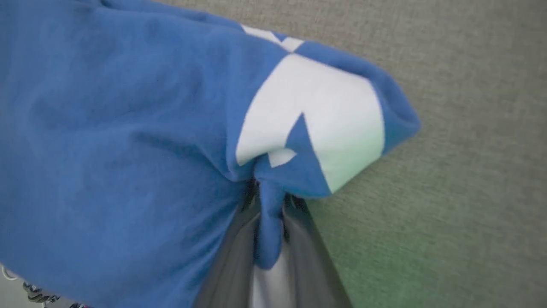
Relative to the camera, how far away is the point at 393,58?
8.0 centimetres

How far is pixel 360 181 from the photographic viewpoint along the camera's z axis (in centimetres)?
8.2

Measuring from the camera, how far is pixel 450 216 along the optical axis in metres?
0.07

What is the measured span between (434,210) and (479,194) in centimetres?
1.6

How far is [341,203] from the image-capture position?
8.4 cm

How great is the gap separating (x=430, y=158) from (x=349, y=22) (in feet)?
0.20

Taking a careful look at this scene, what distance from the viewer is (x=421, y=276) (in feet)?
0.25

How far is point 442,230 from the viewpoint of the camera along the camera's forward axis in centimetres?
7.5

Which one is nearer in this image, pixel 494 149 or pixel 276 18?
pixel 494 149

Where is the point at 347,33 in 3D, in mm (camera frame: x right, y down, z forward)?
(30, -48, 85)

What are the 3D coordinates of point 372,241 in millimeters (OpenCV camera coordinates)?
(39, 34, 81)

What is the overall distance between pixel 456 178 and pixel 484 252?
0.03 meters

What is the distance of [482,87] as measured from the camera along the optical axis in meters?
0.07

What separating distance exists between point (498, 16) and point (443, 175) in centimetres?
6.3

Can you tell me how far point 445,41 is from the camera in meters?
0.08

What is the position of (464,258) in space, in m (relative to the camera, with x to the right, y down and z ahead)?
(0.070, 0.038, 0.073)

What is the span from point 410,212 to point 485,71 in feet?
0.19

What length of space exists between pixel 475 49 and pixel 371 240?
0.08 m

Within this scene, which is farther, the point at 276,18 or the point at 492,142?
the point at 276,18

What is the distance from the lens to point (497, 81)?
0.07 metres
